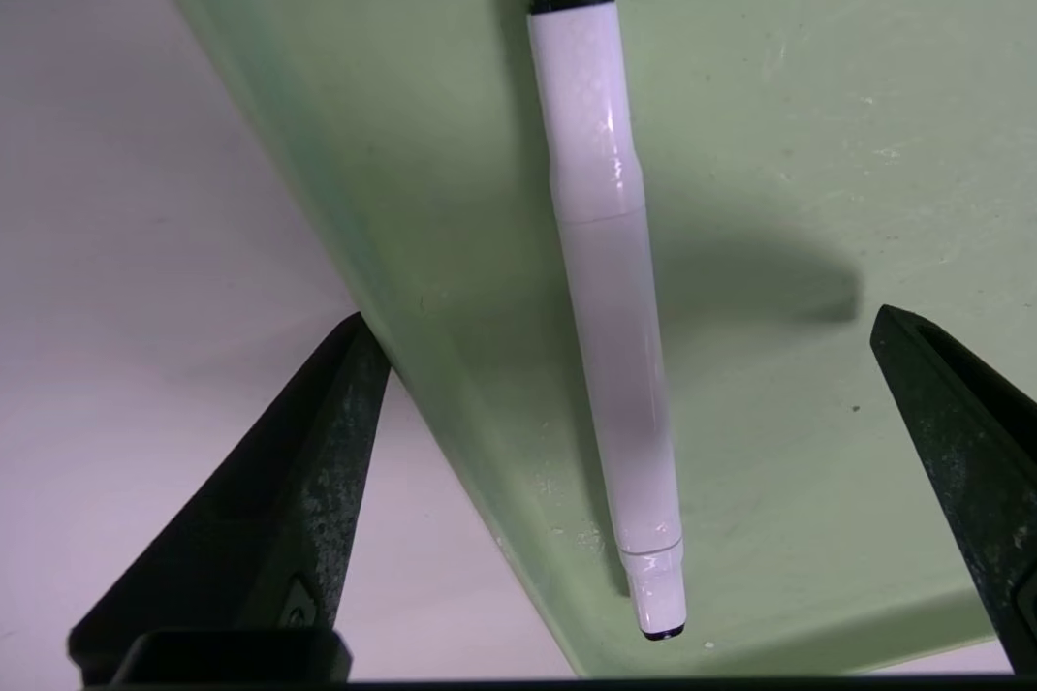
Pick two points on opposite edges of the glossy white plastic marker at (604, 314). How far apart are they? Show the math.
Real span ≈ 1.5 cm
Edge pixels: (575, 319), (656, 308)
Span in pixels = √((656 - 575)² + (319 - 308)²) = 82 px
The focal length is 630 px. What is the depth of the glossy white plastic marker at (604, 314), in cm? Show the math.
Depth = focal length × real span / span in pixels = 630 × 1.5 / 82 = 11.5 cm
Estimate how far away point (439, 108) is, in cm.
10.5
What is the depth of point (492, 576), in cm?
16.9
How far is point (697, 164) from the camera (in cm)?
11.7
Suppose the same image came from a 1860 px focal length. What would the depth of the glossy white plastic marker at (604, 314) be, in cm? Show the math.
Depth = focal length × real span / span in pixels = 1860 × 1.5 / 82 = 34.0 cm
